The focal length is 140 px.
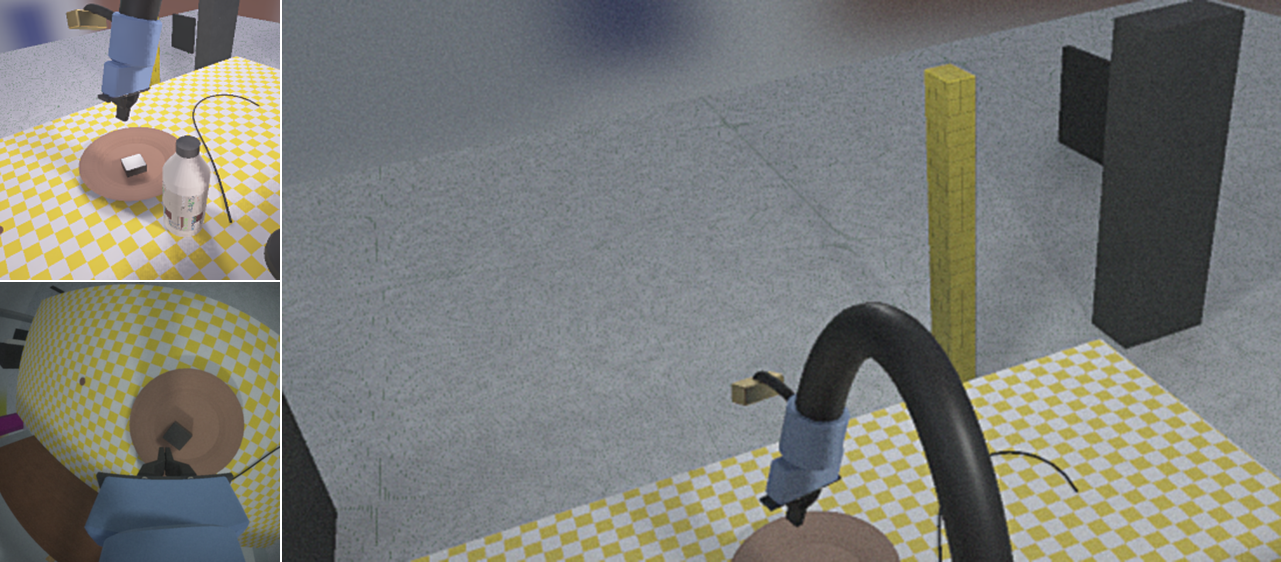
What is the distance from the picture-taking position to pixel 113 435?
30.8 cm

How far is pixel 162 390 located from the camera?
0.774ft

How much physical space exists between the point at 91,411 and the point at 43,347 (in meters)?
0.34

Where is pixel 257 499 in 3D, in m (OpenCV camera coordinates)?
(0.289, 0.199, 0.209)

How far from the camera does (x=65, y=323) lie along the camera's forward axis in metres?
0.30

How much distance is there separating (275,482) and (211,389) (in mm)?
290

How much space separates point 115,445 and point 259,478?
35.0 cm

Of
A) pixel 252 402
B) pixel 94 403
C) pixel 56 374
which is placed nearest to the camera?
pixel 252 402

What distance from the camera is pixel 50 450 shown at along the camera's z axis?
0.43 metres

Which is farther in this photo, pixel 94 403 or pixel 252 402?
pixel 94 403

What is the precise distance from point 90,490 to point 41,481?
250mm

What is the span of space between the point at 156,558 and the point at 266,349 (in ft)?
1.06

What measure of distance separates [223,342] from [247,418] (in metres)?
0.15

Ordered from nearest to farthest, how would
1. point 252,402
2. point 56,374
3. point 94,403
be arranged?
point 252,402
point 94,403
point 56,374

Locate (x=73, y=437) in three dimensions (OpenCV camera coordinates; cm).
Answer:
(-19.2, 4.4, 36.1)

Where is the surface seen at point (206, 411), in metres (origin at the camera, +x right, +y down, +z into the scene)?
(0.118, -0.018, 0.222)

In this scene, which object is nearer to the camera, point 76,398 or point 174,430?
point 174,430

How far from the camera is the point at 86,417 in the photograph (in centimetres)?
32.7

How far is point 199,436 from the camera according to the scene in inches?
9.27

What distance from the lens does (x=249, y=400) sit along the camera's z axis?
190 mm

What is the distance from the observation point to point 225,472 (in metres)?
0.23

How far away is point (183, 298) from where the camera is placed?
187 millimetres

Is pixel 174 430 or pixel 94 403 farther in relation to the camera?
pixel 94 403
